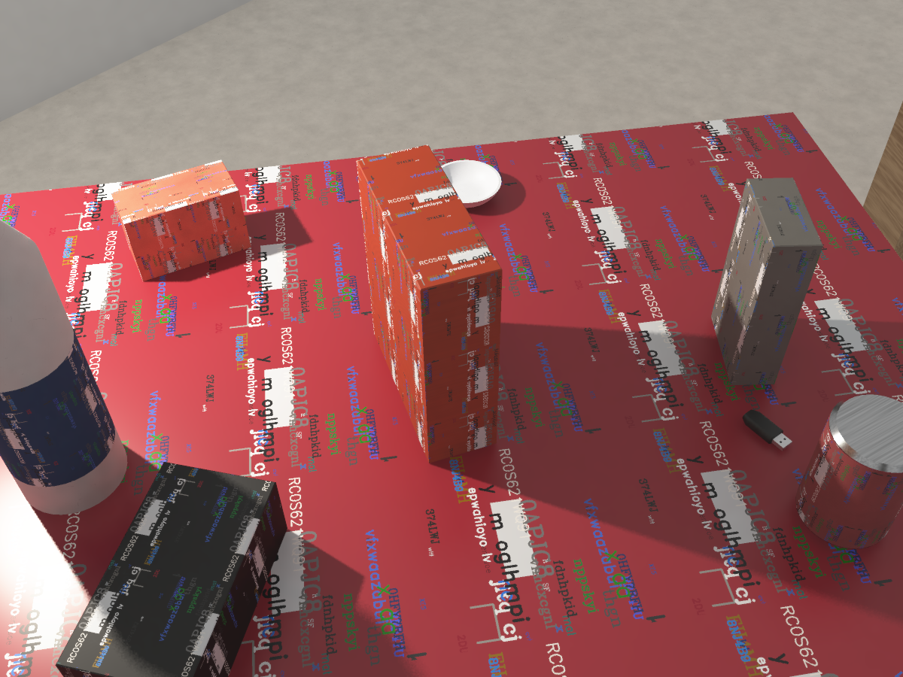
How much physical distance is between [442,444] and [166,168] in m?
2.148

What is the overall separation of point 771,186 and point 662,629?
377mm

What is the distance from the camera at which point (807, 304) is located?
0.949 meters

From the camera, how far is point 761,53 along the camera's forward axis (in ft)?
10.210

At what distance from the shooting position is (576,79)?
301.5cm

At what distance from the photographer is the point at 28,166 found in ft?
8.954

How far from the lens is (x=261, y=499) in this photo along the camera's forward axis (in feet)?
2.355

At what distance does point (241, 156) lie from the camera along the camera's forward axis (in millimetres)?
2751

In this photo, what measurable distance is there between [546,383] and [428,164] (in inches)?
9.36

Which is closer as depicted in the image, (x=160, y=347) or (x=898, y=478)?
(x=898, y=478)

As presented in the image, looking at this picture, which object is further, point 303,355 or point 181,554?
point 303,355

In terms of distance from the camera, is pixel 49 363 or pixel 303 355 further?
pixel 303 355

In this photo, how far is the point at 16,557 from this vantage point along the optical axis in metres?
0.761

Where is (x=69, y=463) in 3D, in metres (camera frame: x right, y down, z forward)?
(-0.301, 0.099, 0.749)

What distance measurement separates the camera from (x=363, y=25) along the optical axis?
10.742ft

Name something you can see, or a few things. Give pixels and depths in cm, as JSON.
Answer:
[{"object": "can", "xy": [855, 473], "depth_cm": 69.3}, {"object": "bowl", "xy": [472, 181], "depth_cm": 108.7}]

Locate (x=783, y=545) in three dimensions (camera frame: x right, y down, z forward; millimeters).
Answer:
(265, 165, 759)

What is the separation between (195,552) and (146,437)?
0.191m
